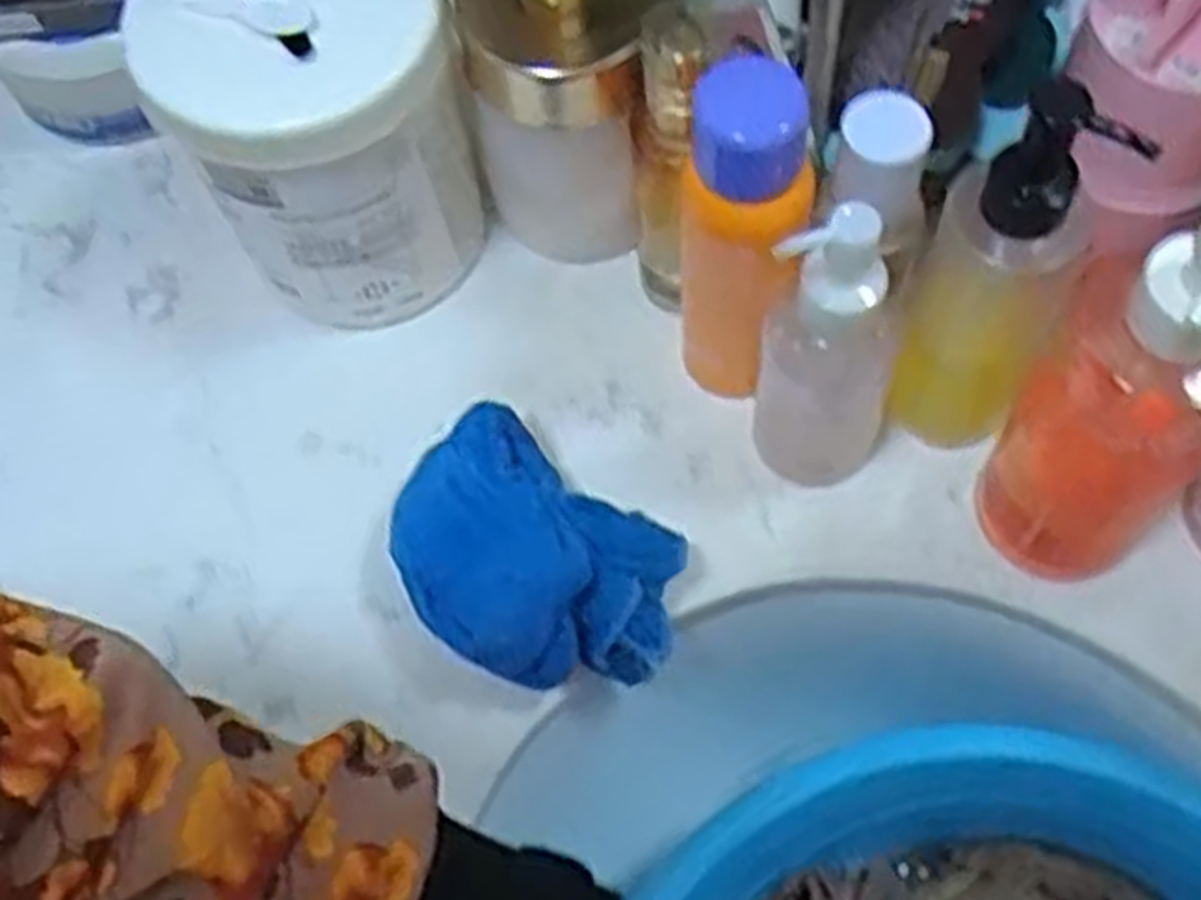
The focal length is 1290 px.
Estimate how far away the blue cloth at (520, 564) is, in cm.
46.6
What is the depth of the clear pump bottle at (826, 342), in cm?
44.8
